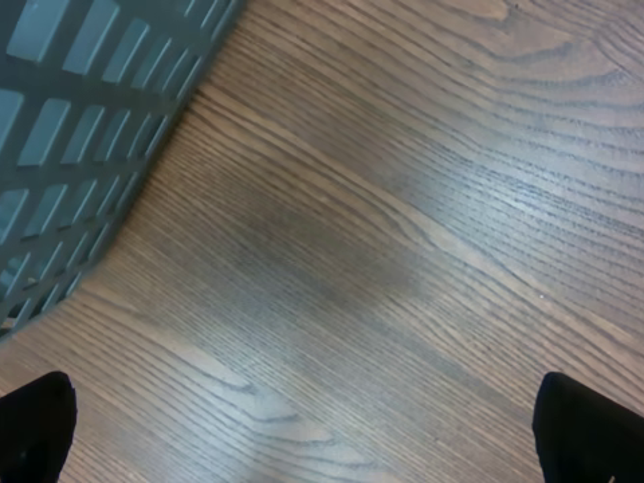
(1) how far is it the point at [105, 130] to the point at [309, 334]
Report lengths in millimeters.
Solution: 175 millimeters
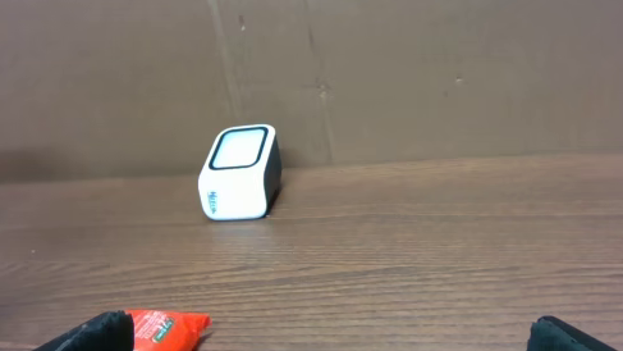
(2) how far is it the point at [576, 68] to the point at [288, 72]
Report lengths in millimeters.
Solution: 382 millimeters
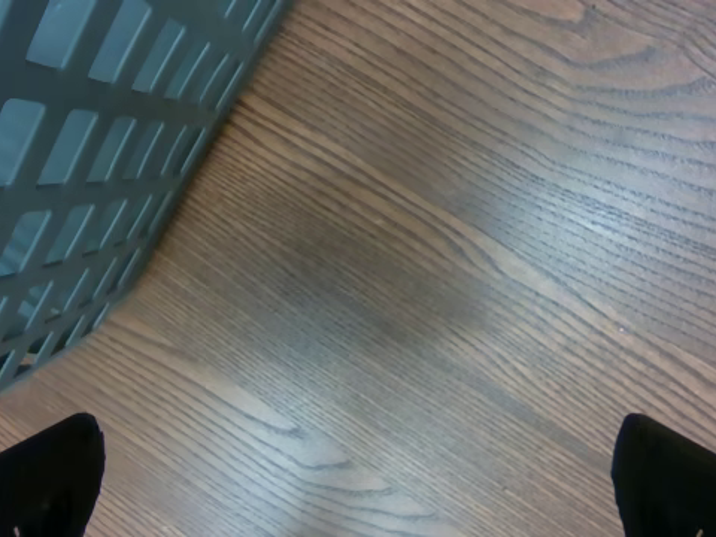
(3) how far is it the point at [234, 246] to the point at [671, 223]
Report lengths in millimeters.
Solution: 243 millimeters
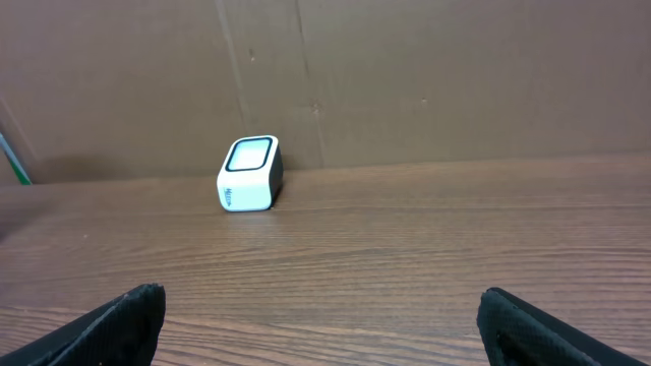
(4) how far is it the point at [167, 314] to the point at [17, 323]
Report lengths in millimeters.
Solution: 186 millimeters
